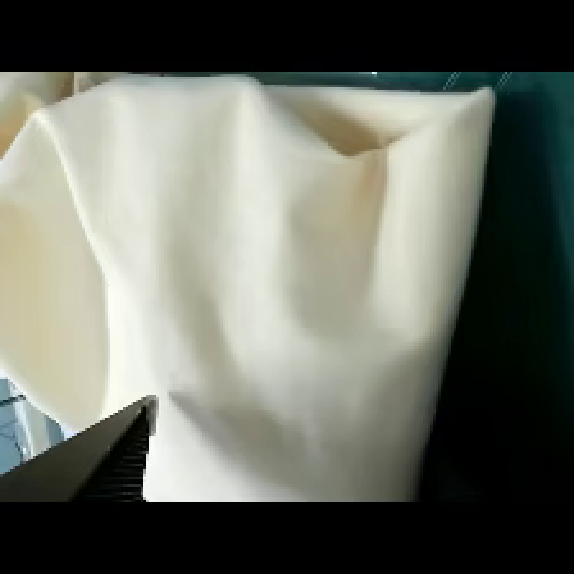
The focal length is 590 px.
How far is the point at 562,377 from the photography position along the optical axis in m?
0.120

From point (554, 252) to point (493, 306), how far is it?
0.019 m

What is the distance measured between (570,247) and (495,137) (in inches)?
1.07

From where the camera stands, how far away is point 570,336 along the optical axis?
11.6 centimetres

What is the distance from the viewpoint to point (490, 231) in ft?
0.415

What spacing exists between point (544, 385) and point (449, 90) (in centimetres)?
6.6

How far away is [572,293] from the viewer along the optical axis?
0.114m

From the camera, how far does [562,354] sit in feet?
0.390

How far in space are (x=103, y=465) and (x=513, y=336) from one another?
0.308 feet

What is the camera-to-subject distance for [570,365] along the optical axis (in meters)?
0.118

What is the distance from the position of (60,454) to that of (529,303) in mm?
104

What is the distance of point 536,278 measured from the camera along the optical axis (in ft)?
0.394

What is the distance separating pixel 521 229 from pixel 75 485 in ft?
0.342

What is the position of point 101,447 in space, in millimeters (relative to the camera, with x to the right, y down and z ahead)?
(-33, 29, 132)

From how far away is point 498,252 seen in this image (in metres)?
0.126

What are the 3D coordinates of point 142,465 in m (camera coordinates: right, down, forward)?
(-0.028, 0.039, 0.156)

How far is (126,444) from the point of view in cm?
14.5

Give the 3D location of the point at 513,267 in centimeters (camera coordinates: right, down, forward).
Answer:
(5.6, -1.1, 12.4)
